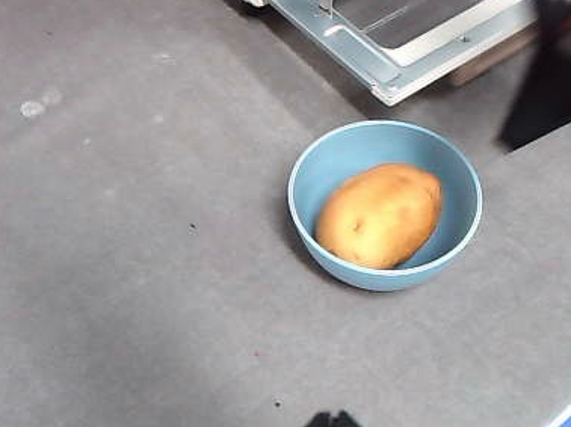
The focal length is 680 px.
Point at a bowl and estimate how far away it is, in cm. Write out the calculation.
Pixel: (384, 278)
Endpoints: (304, 249), (463, 154)
Apparent span = sqrt((463 - 304)^2 + (249 - 154)^2) = 185 px
Actual span: about 12.0 cm
Distance from the camera = focal length * actual span / apparent span = 680 * 12.0 / 185 = 44.1 cm
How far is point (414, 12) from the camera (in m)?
0.59
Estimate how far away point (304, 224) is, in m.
0.44
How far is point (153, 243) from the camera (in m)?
0.47
